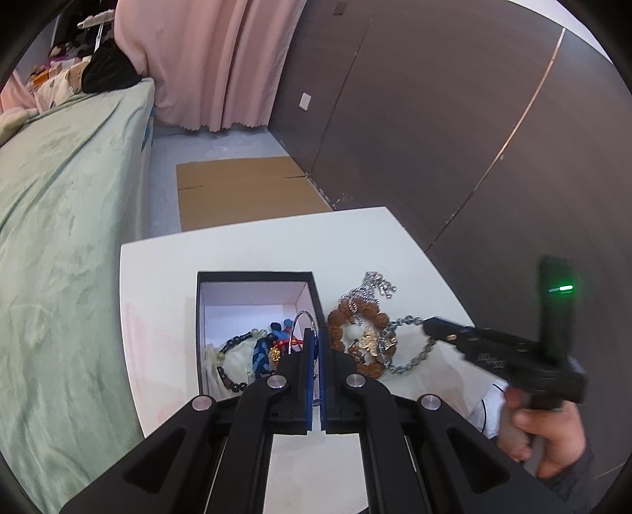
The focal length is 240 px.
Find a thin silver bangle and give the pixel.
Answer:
(301, 328)

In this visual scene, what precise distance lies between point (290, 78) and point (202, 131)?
69.8cm

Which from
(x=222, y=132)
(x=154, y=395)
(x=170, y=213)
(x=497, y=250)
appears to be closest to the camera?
(x=154, y=395)

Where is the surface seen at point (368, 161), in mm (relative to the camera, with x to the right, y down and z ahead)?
(212, -436, 888)

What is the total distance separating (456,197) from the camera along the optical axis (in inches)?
24.54

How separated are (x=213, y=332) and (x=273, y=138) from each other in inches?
64.38

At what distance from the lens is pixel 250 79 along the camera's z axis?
1.115 metres

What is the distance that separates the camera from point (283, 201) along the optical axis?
1.097 meters

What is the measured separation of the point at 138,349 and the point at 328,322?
0.664 ft

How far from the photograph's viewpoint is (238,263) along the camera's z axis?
0.910 feet

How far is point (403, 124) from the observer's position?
2.296ft

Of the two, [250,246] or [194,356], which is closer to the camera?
[194,356]

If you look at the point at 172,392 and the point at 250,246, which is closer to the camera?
the point at 172,392

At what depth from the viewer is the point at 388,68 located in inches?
25.53

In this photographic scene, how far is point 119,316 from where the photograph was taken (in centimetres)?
20.0

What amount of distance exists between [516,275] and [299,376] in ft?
2.296

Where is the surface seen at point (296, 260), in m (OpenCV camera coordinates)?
(-0.025, -0.013, 0.306)

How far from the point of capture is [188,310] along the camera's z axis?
0.728ft
